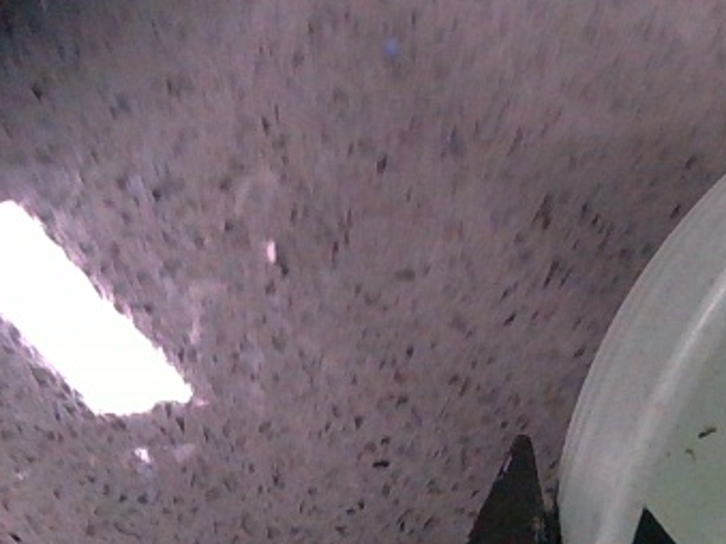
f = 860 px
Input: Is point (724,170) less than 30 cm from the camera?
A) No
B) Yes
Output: B
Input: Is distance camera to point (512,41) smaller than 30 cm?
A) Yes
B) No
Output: A
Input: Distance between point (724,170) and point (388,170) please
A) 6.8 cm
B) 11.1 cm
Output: A
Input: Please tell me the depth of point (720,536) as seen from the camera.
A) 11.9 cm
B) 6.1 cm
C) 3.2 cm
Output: A
